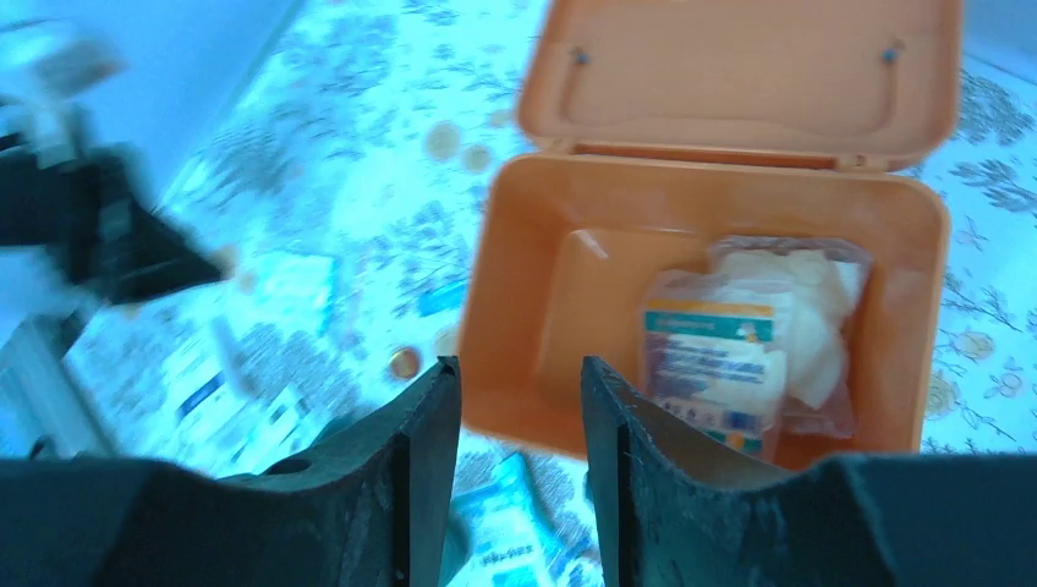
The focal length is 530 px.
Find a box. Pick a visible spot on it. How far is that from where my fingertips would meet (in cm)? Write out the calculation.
Where the fingertips would meet: pixel (520, 364), depth ≈ 14.9 cm
Box: pixel (722, 116), depth ≈ 29.1 cm
Ahead = object depth - fingertip depth = 29.1 - 14.9 = 14.2 cm
Right of the fingertips ≈ 11.1 cm
Down from the fingertips ≈ -11.9 cm
Total distance = √(ahead² + right² + down²) = √(14.2² + 11.1² + (-11.9)²) = 21.6 cm
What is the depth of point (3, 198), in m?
0.286
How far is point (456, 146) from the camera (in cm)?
46.0
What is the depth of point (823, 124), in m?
0.268
